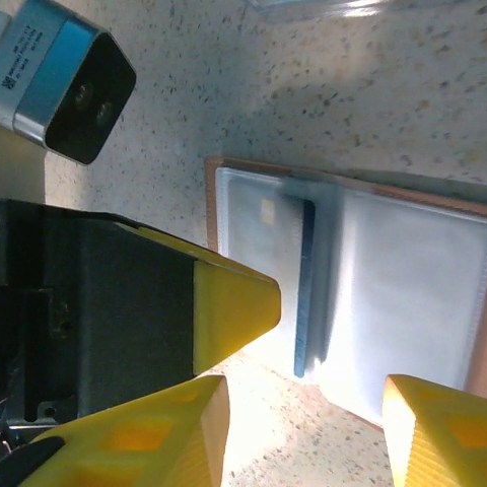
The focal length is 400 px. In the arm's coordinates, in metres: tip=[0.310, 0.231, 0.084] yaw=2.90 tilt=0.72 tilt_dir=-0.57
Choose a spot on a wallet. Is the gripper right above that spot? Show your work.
Wallet: pixel (420, 294)
Going straight down, the gripper lands at: (419, 311)
Gap right in the image ≈ 0.001 m
Gap up in the image ≈ 0.006 m
Image right, in the arm's axes = (cos(yaw), sin(yaw)) = (cos(2.90), sin(2.90)) = (-0.971, 0.239)
Image up, in the arm's axes = (-sin(yaw), cos(yaw)) = (-0.239, -0.971)
Move = gap right · image right + gap up · image up = 0.001 · (-0.971, 0.239) + 0.006 · (-0.239, -0.971) = (-0.002, -0.006) m
Target = tip + move = (0.310, 0.231) + (-0.002, -0.006) = (0.308, 0.225) m
Length of the move = √((-0.002)² + (-0.006)²) = 0.006 m
Lined up (within 0.02 m)? 0.006 < 0.02, so yes
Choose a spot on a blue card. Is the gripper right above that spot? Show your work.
Blue card: pixel (304, 284)
Going straight down, the gripper lands at: (419, 311)
Gap right in the image ≈ -0.050 m
Gap up in the image ≈ -0.001 m
Image right, in the arm's axes = (cos(yaw), sin(yaw)) = (cos(2.90), sin(2.90)) = (-0.971, 0.239)
Image up, in the arm's axes = (-sin(yaw), cos(yaw)) = (-0.239, -0.971)
Move = gap right · image right + gap up · image up = -0.050 · (-0.971, 0.239) + (-0.001) · (-0.239, -0.971) = (0.049, -0.011) m
Target = tip + move = (0.310, 0.231) + (0.049, -0.011) = (0.359, 0.220) m
Length of the move = √(0.049² + (-0.011)²) = 0.050 m
Lined up (within 0.02 m)? 0.050 ≥ 0.02, so no
